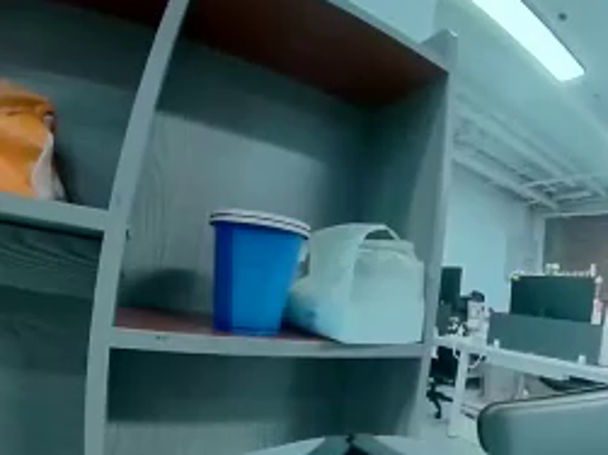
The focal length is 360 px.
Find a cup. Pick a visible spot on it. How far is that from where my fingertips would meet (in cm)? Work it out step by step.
Where the fingertips would meet: pixel (359, 434), depth: about 11.0 cm
Cup: pixel (260, 272), depth: about 25.6 cm
Forward = object depth - fingertip depth = 25.6 - 11.0 = 14.6 cm
Right of the fingertips: about -6.1 cm
Down from the fingertips: about -4.9 cm
Distance = sqrt(forward^2 + right^2 + down^2) = sqrt(14.6^2 + (-6.1)^2 + (-4.9)^2) = 16.6 cm
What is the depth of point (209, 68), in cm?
34.0
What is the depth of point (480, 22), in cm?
204.4
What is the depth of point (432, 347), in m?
0.32
